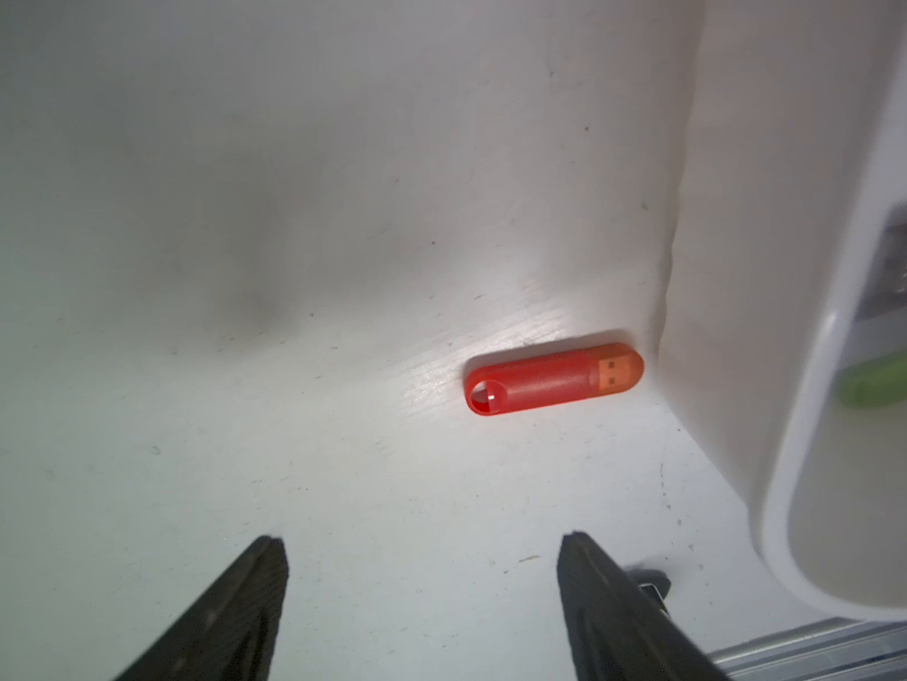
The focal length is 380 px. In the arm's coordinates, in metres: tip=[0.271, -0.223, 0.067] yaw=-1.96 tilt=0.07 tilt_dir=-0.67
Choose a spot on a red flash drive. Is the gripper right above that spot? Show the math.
Red flash drive: pixel (577, 374)
Spot straight below the gripper: (425, 412)
Gap right in the image ≈ 0.054 m
Gap up in the image ≈ 0.019 m
Image right, in the arm's axes = (cos(yaw), sin(yaw)) = (cos(-1.96), sin(-1.96)) = (-0.379, -0.925)
Image up, in the arm's axes = (-sin(yaw), cos(yaw)) = (0.925, -0.379)
Move = gap right * image right + gap up * image up = 0.054 * (-0.379, -0.925) + 0.019 * (0.925, -0.379) = (-0.003, -0.057) m
New position = tip + move = (0.271, -0.223) + (-0.003, -0.057) = (0.268, -0.280) m
Length of the move = sqrt((-0.003)^2 + (-0.057)^2) = 0.057 m
Lined up (within 0.02 m)? 0.057 >= 0.02, so no
